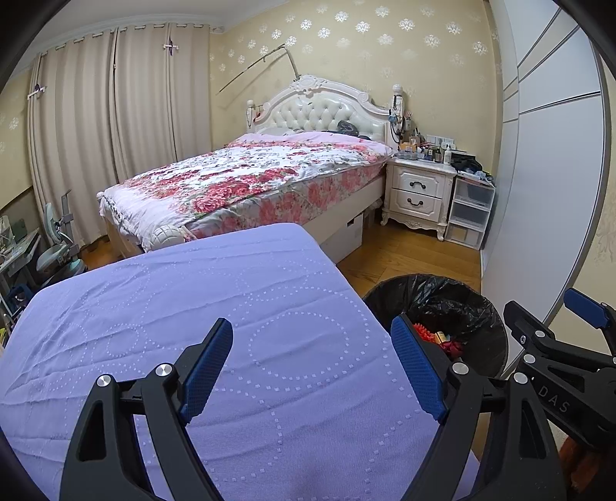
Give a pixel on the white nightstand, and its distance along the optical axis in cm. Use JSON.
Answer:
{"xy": [420, 192], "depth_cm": 157.3}

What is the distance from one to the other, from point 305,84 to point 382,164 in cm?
130.6

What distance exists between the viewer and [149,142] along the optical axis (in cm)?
203.9

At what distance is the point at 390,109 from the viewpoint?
5.467 feet

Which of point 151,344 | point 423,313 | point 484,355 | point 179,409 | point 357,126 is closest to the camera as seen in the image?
point 179,409

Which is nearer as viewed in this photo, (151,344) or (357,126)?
(151,344)

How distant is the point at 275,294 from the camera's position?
299 millimetres

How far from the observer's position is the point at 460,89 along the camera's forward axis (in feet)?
4.243

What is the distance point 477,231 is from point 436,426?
70.84 inches

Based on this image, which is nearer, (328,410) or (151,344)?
(328,410)

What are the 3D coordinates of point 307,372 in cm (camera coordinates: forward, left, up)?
(20.3, 0.4, -10.6)

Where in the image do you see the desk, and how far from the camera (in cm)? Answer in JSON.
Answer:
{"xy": [193, 308], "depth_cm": 27.8}

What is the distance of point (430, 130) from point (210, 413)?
87.81 inches

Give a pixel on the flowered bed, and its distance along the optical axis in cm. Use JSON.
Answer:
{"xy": [250, 177], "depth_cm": 82.2}

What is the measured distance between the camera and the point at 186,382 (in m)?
0.065

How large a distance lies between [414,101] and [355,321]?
6.993 feet

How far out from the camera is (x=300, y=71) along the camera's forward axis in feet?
6.417

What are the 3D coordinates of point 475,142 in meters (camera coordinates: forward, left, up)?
(1.454, -1.376, 0.975)

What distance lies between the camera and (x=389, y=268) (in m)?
1.395

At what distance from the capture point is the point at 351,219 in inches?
56.04
